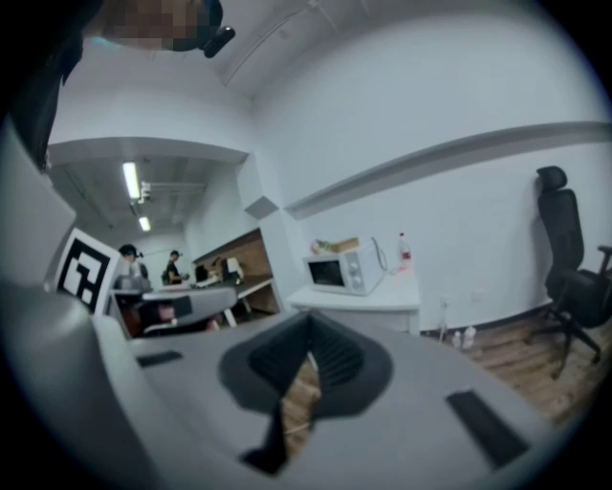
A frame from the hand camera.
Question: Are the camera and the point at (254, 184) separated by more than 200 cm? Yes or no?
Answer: No.

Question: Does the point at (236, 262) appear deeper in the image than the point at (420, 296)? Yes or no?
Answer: Yes.

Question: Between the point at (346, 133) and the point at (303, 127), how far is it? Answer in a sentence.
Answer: The real-world distance between the point at (303, 127) and the point at (346, 133) is approximately 43.7 cm.

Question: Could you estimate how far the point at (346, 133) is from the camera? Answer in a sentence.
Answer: The point at (346, 133) has a depth from the camera of 90.7 cm.

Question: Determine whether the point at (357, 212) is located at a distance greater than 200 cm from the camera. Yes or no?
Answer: No.

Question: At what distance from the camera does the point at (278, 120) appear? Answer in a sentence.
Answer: The distance from the camera to the point at (278, 120) is 122.2 cm.

